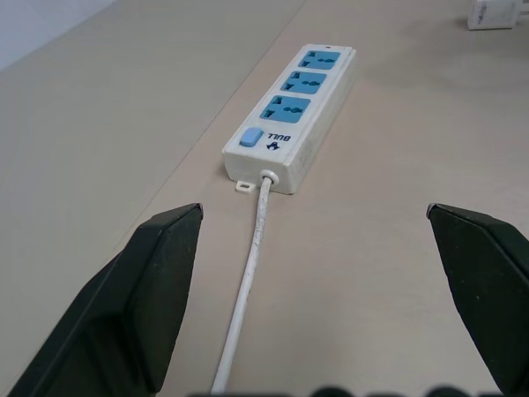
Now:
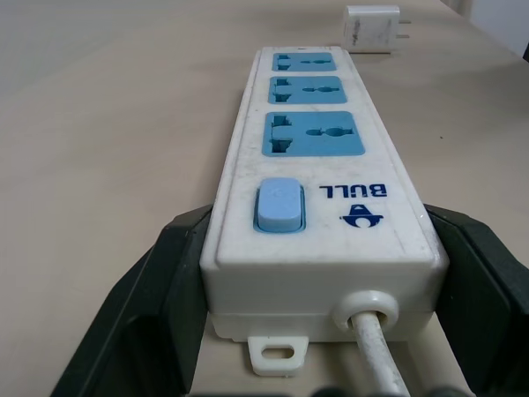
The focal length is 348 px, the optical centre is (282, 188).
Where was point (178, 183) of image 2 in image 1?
[374, 124]
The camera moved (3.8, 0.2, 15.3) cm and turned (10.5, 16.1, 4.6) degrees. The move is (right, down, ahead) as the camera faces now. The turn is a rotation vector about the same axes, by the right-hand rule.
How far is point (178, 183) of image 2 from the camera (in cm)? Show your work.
In image 1: (374, 124)
Lens distortion: small
Without the rotation = (374, 124) rotated by (-10.5, -16.1, -4.6) degrees = (271, 187)
Disparity in x = 271 - 178 = 93 px
Pixels from centre = 271 - 282 = -11 px
Depth = (focal length × move right - pixels from centre × move ahead) / disparity = (348 × 3.8 - (-11) × 15.3) / 93 = (1322.4 - (-168.3)) / 93 = 1490.7 / 93 = 16.0 cm
